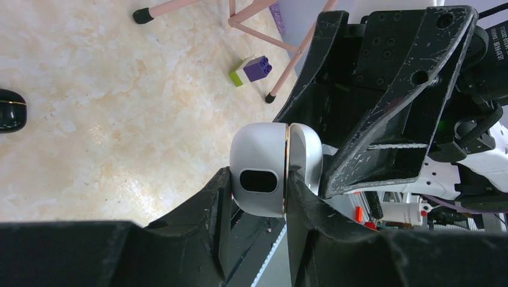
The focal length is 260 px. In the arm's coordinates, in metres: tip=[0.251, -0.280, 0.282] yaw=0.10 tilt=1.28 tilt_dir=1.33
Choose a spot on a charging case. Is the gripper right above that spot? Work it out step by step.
Charging case: at (275, 147)
Going straight down, the gripper lands at: (258, 177)
Gap right in the picture ≈ -0.016 m (measured in the arm's xy plane; from this camera angle, the point appears right of the landing spot)
Gap up in the picture ≈ 0.011 m
Picture right, in the arm's axes = (cos(yaw), sin(yaw)) = (cos(0.10), sin(0.10)) = (0.995, 0.100)
Picture up, in the arm's axes = (-sin(yaw), cos(yaw)) = (-0.100, 0.995)
Move = gap right × picture right + gap up × picture up = -0.016 × (0.995, 0.100) + 0.011 × (-0.100, 0.995) = (-0.017, 0.009) m
New position = tip + move = (0.251, -0.280) + (-0.017, 0.009) = (0.234, -0.271) m
Length of the move = √((-0.017)² + 0.009²) = 0.019 m
Lined up (within 0.02 m)? 0.019 < 0.02, so yes
